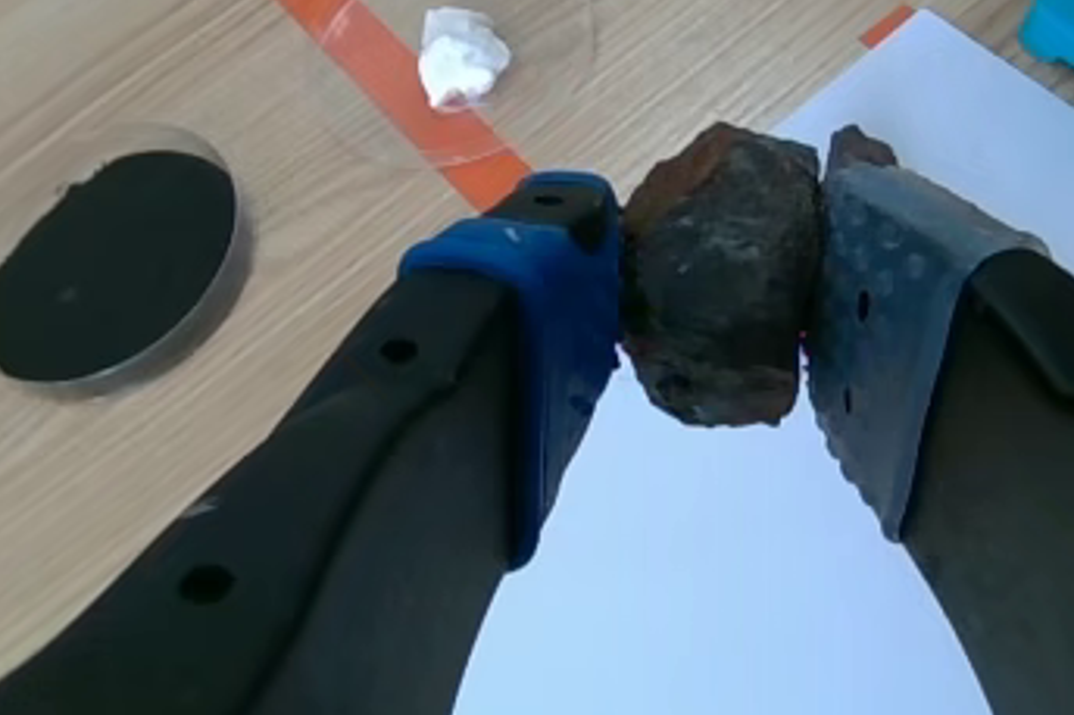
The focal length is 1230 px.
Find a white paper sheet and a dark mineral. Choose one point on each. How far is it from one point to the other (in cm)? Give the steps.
White paper sheet: pixel (722, 707), depth ≈ 26.7 cm
Dark mineral: pixel (722, 229), depth ≈ 13.5 cm
Offset in the image plane ≈ 10.5 cm
Depth offset = 26.7 - 13.5 = 13.2 cm
Straight-line distance = sqrt(offset in the image plane^2 + depth offset^2) = sqrt(10.5^2 + 13.2^2) = 16.9 cm
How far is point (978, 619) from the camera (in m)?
0.112
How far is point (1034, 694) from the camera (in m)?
0.103
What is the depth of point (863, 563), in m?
0.278
